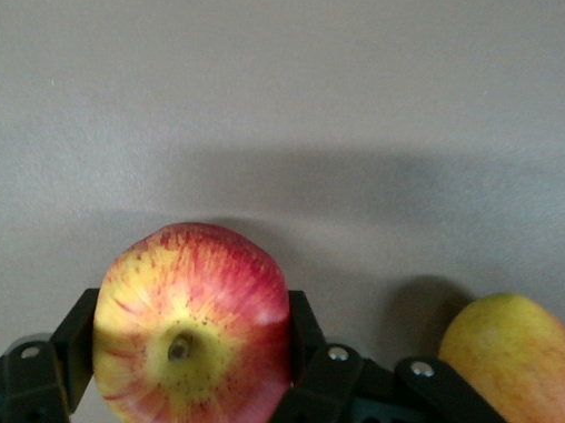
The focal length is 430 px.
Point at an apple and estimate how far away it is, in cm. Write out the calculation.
Position in the image: (191, 340)
Edges: (93, 323), (288, 323)
Apparent span = 288 − 93 = 195 px
Physical span ≈ 6.0 cm
Depth = focal length × physical span ÷ apparent span = 430 × 6.0 ÷ 195 = 13.2 cm
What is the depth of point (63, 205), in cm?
20.2
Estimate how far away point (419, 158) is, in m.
0.194
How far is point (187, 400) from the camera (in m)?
0.127
